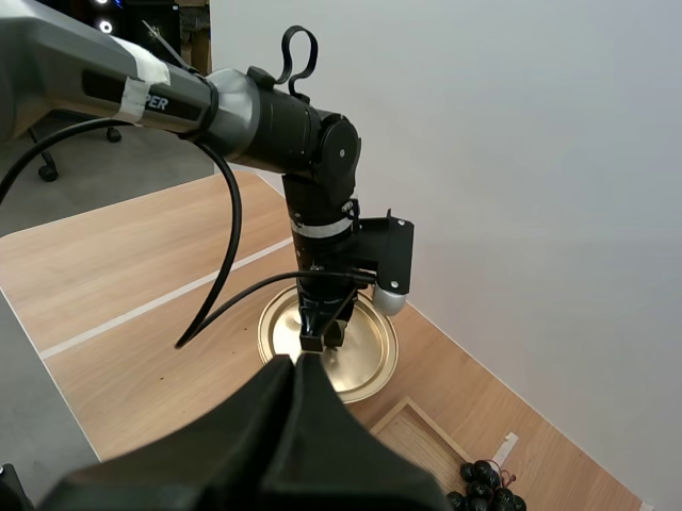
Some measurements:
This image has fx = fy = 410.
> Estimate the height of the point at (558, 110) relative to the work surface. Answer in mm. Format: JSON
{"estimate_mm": 353}
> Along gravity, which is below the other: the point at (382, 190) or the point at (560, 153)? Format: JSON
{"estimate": "point at (382, 190)"}
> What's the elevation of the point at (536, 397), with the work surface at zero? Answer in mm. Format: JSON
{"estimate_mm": 20}
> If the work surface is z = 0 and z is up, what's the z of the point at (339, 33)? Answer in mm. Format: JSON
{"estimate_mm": 317}
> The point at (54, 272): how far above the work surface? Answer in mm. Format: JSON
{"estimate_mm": 0}
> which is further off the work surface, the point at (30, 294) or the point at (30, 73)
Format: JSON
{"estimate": "point at (30, 73)"}
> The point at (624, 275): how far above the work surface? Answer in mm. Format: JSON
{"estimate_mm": 243}
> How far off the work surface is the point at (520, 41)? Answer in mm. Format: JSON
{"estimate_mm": 394}
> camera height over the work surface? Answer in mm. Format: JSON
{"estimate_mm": 479}
